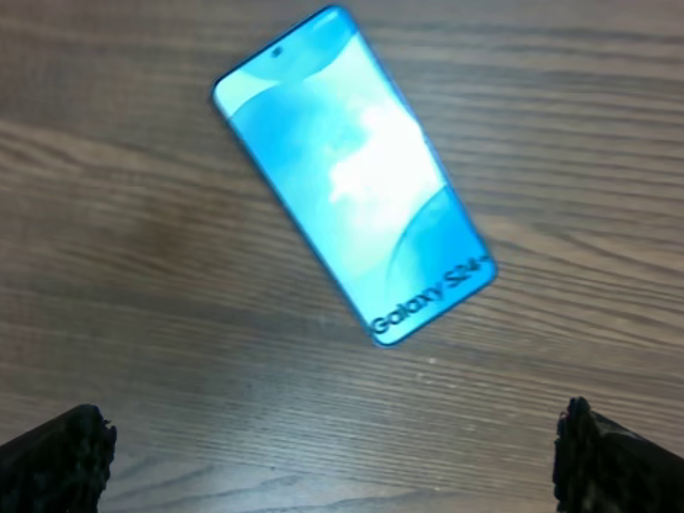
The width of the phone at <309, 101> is 8 cm.
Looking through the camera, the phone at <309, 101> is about 22 cm away.
